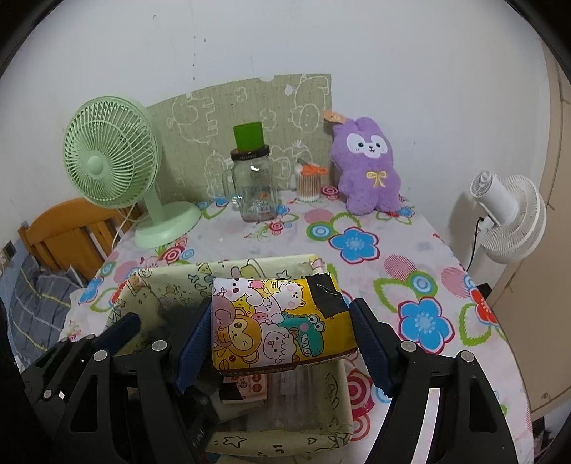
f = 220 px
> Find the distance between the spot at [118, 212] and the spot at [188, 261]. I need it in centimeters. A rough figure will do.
Looks like 36 centimeters.
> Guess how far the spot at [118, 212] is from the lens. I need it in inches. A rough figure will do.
The depth is 19 inches.
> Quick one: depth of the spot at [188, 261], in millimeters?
That's 352 millimeters.
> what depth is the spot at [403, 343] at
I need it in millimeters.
I'd say 70 millimeters.
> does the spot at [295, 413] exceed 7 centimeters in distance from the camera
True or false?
True
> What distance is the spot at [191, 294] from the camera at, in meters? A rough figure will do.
About 0.20 meters.
